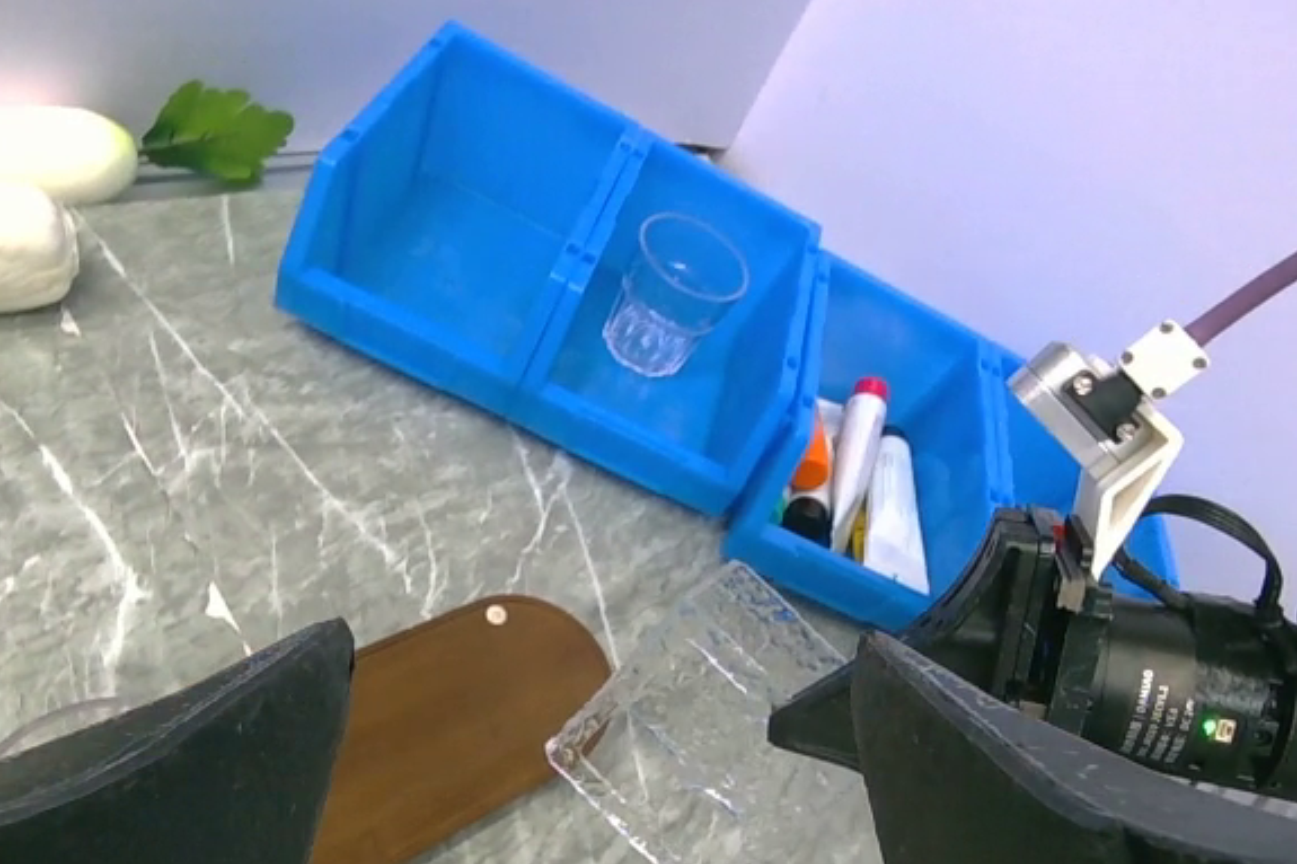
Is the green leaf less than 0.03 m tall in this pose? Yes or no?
No.
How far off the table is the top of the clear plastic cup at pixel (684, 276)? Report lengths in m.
~0.092 m.
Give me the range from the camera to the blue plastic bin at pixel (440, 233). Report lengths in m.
~0.654 m.
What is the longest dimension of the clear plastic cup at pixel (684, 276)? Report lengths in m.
~0.116 m.
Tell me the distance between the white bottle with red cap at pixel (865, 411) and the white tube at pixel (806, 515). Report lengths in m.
~0.111 m.
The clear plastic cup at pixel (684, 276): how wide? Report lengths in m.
~0.070 m.
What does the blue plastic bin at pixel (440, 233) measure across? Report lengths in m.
~0.150 m.
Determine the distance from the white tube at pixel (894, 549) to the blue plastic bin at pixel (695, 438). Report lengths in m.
~0.161 m.
